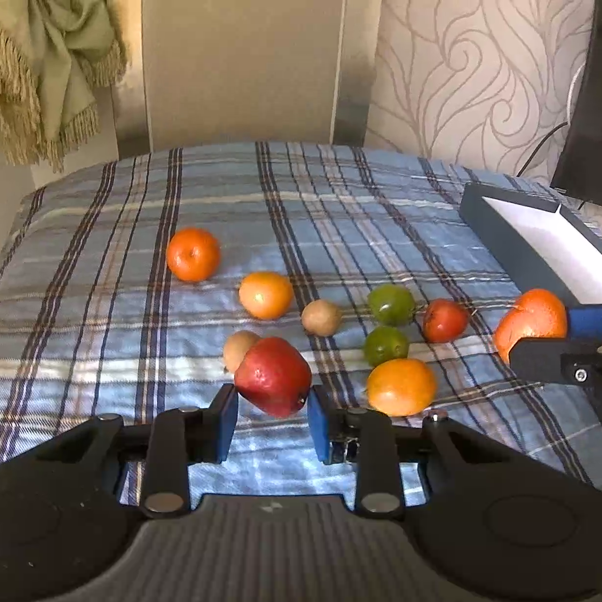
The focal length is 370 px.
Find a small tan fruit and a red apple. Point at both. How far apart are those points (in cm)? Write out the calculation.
Small tan fruit: at (322, 317), depth ≈ 22.2 cm
Red apple: at (273, 377), depth ≈ 14.4 cm
Gap across the image ≈ 3.7 cm
Depth gap = 22.2 − 14.4 = 7.8 cm
Straight-line distance = √(gap across the image² + depth gap²) = √(3.7² + 7.8²) = 8.6 cm
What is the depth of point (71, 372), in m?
0.196
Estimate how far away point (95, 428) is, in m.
0.087
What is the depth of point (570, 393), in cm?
19.0
